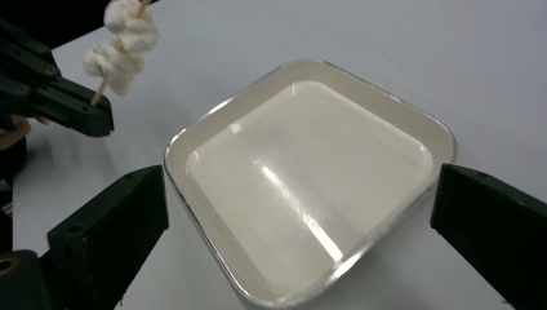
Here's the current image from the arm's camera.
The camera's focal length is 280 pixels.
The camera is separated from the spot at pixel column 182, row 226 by 0.184m.
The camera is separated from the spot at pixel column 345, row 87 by 0.217m.
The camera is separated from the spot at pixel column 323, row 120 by 0.211m.
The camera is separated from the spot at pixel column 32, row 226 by 0.213m.
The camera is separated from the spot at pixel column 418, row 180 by 0.165m.
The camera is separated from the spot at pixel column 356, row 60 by 0.251m.
